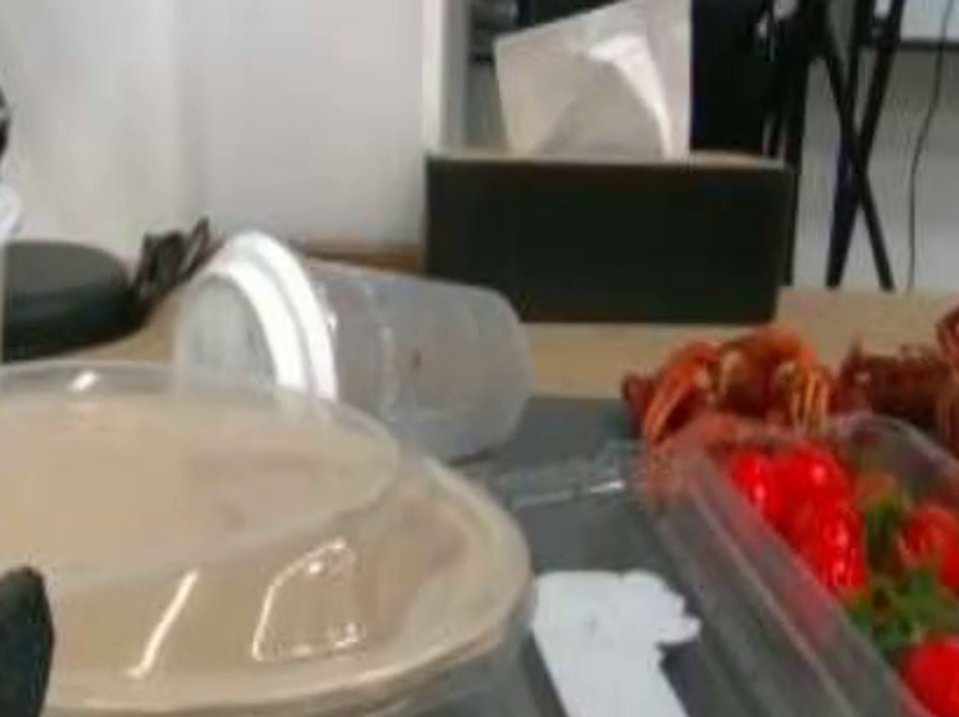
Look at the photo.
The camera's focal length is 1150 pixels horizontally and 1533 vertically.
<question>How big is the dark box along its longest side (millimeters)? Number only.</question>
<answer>226</answer>
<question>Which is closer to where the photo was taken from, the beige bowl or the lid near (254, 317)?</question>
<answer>beige bowl</answer>
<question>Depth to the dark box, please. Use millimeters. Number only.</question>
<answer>706</answer>
